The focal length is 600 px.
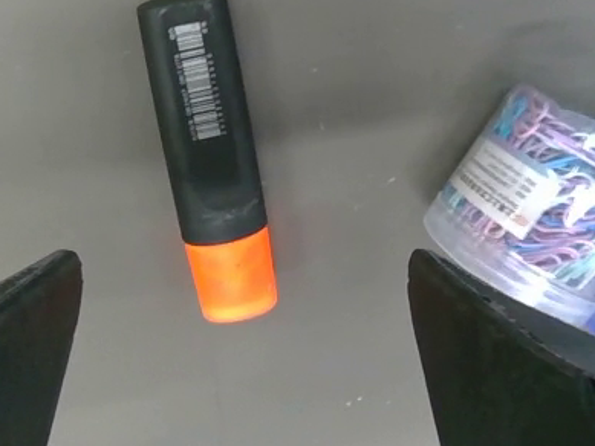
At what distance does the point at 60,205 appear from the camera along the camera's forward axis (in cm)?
18.1

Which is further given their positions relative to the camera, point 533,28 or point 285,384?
point 285,384

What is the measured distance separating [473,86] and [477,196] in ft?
0.134

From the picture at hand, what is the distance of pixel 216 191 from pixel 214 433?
0.414 feet

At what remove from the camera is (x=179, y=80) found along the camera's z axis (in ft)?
0.521

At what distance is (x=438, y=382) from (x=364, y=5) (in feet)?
0.349

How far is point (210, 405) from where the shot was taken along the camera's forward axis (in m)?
0.246

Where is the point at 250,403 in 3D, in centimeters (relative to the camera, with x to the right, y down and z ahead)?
(-2.0, 7.5, 25.2)

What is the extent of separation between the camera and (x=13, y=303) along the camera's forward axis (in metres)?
0.105

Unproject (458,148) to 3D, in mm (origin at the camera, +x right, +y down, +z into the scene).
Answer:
(55, -26, 210)

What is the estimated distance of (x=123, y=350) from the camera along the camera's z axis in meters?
0.219

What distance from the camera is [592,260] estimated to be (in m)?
0.183

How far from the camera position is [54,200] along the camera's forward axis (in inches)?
7.08

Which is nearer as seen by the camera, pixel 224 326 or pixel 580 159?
pixel 580 159

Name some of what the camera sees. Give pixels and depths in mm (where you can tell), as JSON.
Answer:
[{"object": "clear clip box", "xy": [557, 202]}, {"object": "orange-capped highlighter", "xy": [208, 171], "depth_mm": 173}]

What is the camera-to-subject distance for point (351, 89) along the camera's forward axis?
18.6 cm

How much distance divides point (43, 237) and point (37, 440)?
0.082 m

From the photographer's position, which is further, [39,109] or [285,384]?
[285,384]
